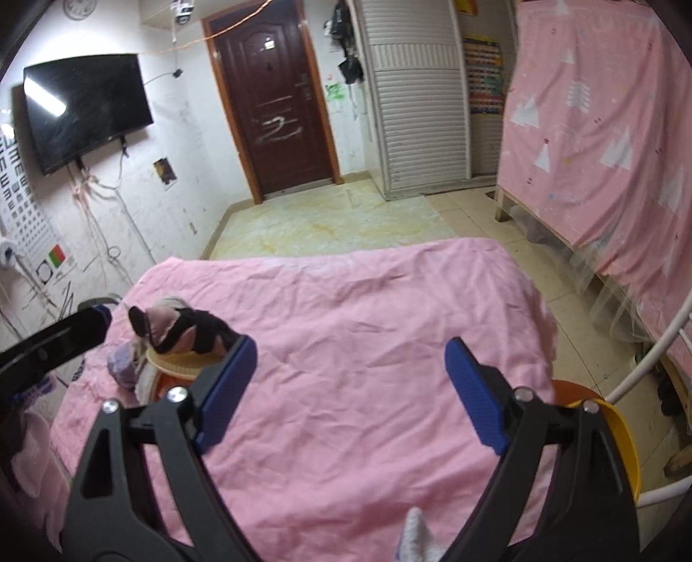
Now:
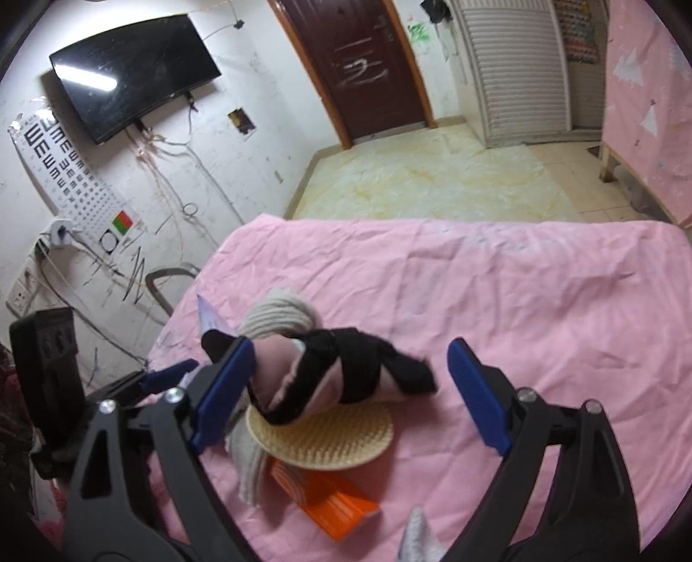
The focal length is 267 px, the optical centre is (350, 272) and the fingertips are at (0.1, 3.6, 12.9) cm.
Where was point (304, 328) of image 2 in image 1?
[181, 307]
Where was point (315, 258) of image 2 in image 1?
[198, 283]
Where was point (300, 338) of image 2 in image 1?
[178, 310]
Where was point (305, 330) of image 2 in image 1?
[181, 307]
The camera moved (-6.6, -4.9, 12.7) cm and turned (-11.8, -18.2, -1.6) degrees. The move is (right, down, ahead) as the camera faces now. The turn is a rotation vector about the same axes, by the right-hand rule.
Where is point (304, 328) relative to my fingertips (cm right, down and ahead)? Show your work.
In image 1: (181, 307)
Lens distortion: too large to triangulate
Estimated depth ≈ 15.4 cm
Right of the camera ≈ -2.8 cm
Down from the camera ≈ 3.3 cm
Offset = (right, down, depth) − fingertips = (-2.8, 3.3, 15.4) − (0.1, 3.6, 12.9) = (-2.9, -0.3, 2.5) cm
Between the fingers? no
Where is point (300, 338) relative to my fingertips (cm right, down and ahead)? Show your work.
In image 1: (178, 310)
Lens distortion: too large to triangulate
Estimated depth ≈ 12.5 cm
Right of the camera = (x − centre x) × depth / focal length = (300 − 350) × 12.5 / 267 = -2.3 cm
Down from the camera = (y − centre y) × depth / focal length = (338 − 272) × 12.5 / 267 = 3.1 cm
Offset = (right, down, depth) − fingertips = (-2.3, 3.1, 12.5) − (0.1, 3.6, 12.9) = (-2.4, -0.5, -0.4) cm
Between the fingers? maybe
